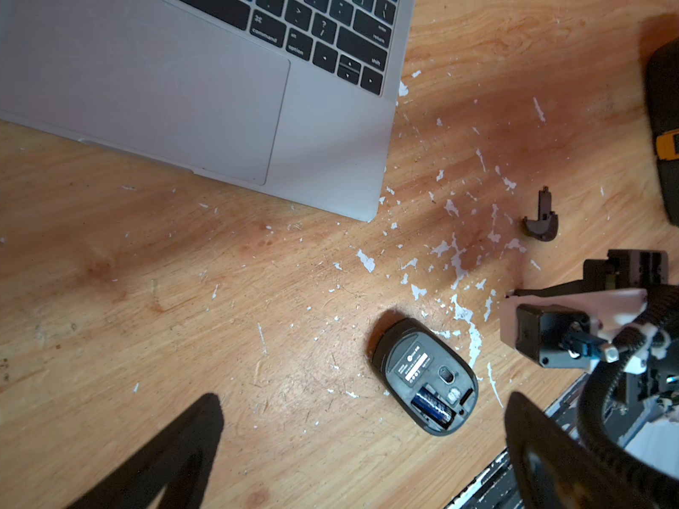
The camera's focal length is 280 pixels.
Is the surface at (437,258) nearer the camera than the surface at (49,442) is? No.
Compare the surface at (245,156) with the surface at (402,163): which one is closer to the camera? The surface at (245,156) is closer to the camera.
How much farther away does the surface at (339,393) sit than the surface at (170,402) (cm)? Roughly 3.7 centimetres farther from the camera.
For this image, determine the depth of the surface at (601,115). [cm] Approximately 32.8 centimetres.
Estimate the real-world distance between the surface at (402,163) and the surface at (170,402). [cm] I get 22.9 centimetres.
